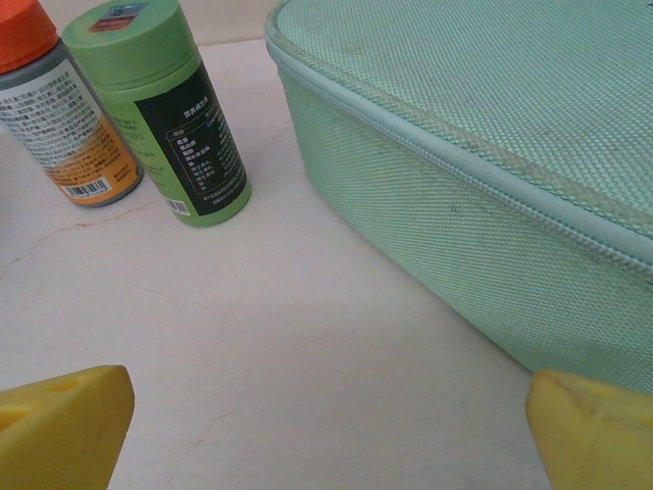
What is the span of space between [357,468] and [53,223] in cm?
23.5

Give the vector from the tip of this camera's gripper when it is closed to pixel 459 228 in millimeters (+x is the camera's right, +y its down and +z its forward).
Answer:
(44, -39, 39)

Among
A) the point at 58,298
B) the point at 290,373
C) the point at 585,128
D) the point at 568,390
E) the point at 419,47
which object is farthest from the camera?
the point at 58,298

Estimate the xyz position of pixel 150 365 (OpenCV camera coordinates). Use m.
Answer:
(-0.078, 0.056, 0.180)

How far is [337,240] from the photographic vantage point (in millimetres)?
211

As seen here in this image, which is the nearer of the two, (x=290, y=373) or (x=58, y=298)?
(x=290, y=373)

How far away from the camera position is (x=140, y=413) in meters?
0.17

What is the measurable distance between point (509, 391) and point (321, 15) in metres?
0.17

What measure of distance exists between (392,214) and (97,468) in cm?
12.5

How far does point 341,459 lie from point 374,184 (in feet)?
0.34

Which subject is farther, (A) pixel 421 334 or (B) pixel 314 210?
(B) pixel 314 210

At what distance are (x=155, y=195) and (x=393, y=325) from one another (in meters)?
0.17

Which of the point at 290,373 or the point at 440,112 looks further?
the point at 290,373

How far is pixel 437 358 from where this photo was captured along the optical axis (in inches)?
6.44

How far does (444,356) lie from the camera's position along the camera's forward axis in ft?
0.54

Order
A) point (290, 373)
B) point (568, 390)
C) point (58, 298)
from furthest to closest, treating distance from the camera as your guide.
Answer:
point (58, 298) → point (290, 373) → point (568, 390)

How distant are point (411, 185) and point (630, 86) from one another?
67mm

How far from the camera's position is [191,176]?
0.658ft

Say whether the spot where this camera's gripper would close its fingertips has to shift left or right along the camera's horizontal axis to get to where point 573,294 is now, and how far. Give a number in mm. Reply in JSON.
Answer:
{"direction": "right", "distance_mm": 67}

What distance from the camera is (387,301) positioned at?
0.603 ft

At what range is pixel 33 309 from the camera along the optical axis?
21.1 centimetres

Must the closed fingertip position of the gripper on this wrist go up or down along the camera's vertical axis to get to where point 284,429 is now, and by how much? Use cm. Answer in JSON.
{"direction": "down", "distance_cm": 3.8}

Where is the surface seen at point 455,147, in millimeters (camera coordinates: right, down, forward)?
(36, -26, 109)

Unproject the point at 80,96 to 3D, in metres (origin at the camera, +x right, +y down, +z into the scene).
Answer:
(-0.131, -0.079, 0.213)

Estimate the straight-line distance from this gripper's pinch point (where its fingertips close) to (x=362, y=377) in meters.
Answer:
0.07

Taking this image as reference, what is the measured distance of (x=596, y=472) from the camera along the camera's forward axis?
7.2 cm

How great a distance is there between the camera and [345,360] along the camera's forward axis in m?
0.17
